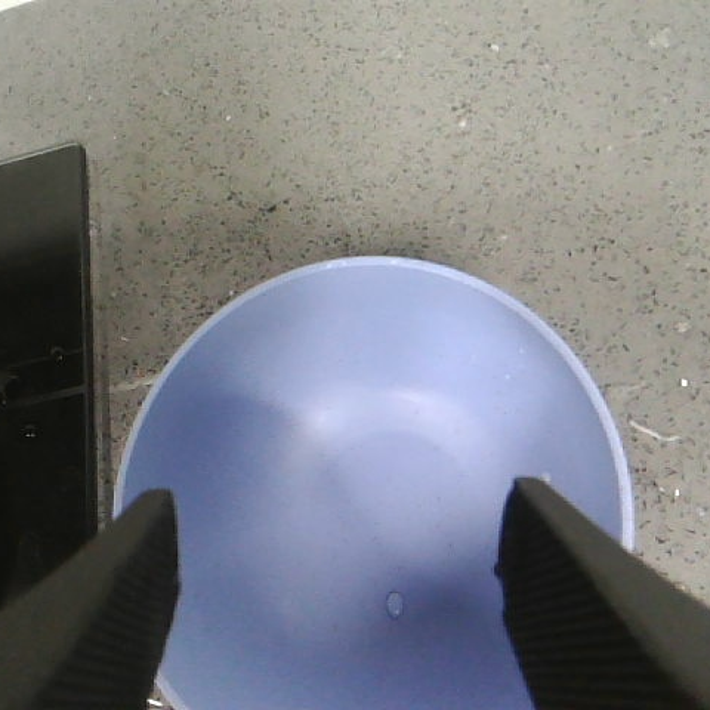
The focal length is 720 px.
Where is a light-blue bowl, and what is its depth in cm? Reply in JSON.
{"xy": [340, 432], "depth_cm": 28.2}
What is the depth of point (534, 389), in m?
0.23
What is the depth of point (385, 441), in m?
0.28
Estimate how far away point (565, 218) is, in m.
0.30
